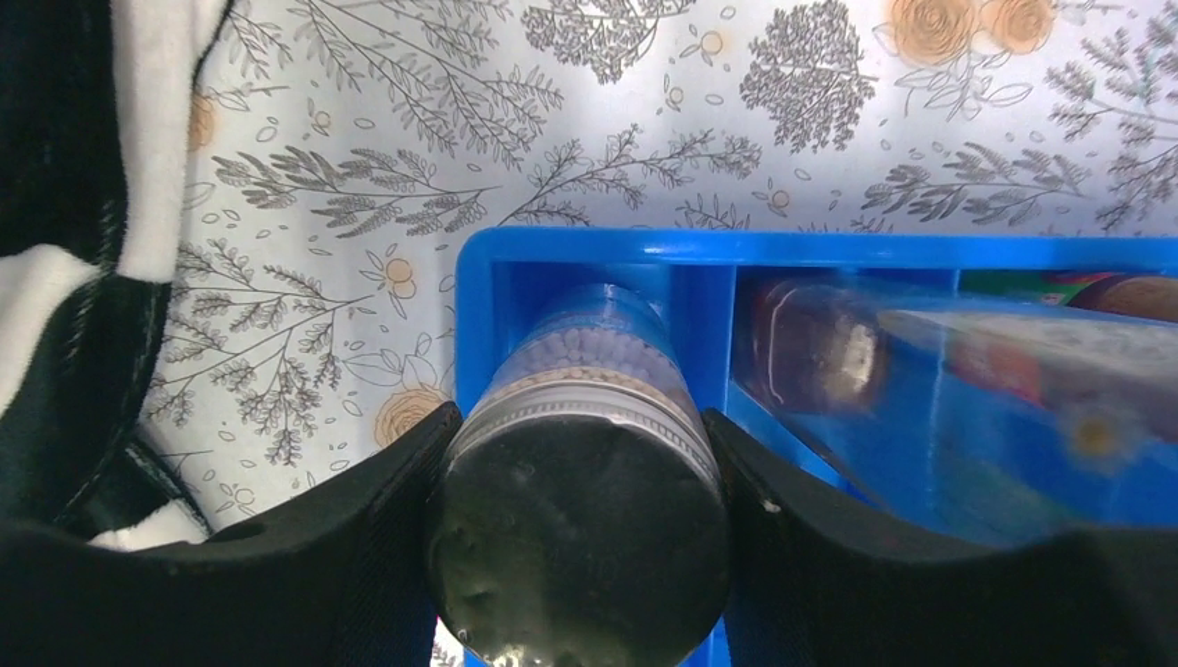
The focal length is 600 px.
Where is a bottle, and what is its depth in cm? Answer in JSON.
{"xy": [578, 514], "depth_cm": 9.2}
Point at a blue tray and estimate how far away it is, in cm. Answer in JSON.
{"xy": [693, 281], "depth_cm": 24.5}
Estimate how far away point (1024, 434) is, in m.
0.10
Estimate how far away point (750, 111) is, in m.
0.26
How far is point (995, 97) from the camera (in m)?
0.26
